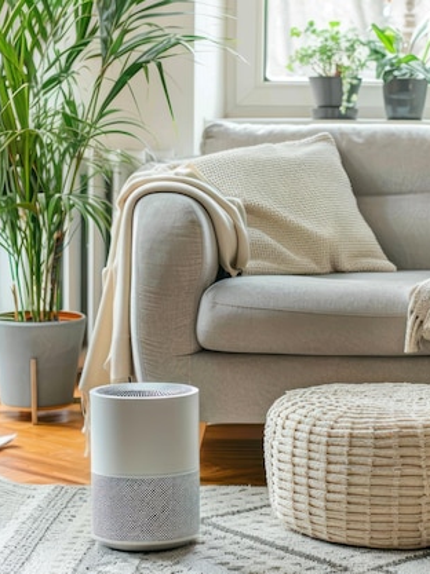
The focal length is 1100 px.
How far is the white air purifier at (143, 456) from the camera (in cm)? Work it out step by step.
Edge pixels: (144, 382), (143, 550)
Real span ≈ 28.9 cm
Span in the image = √((144 - 143)² + (550 - 382)²) = 168 px
Depth = focal length · real span / span in the image = 1100 · 28.9 / 168 = 189.2 cm
